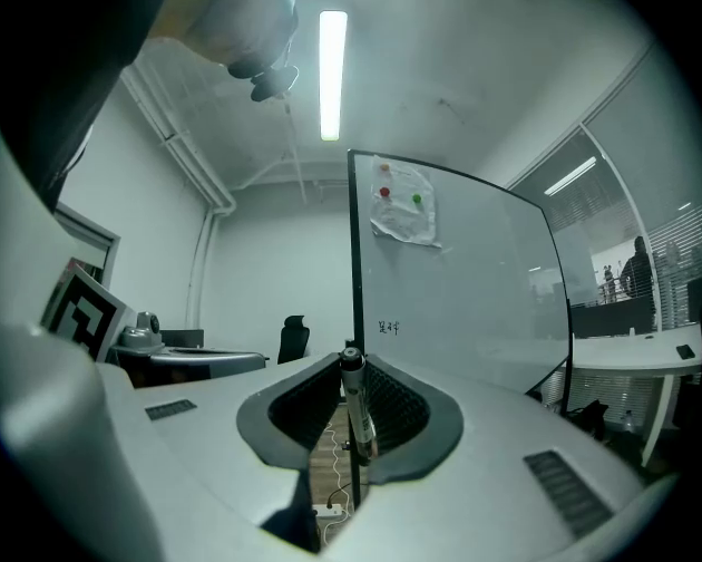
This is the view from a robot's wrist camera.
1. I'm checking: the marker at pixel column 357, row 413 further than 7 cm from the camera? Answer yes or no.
yes
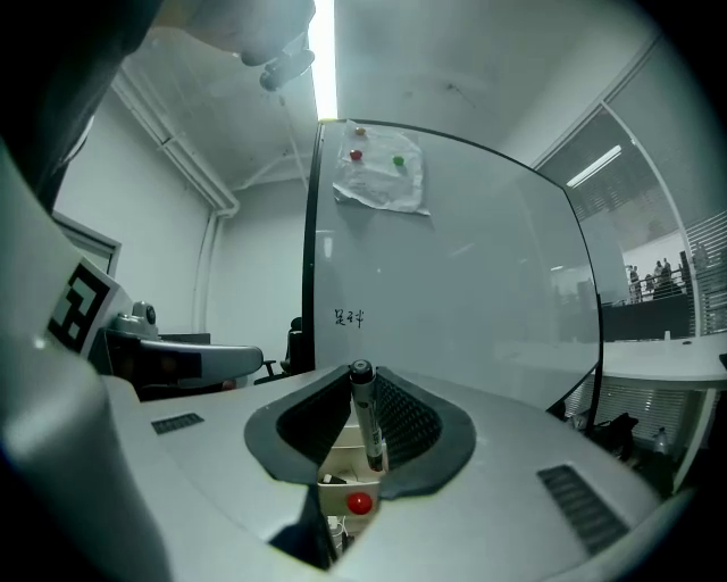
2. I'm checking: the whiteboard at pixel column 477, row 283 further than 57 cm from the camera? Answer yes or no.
no
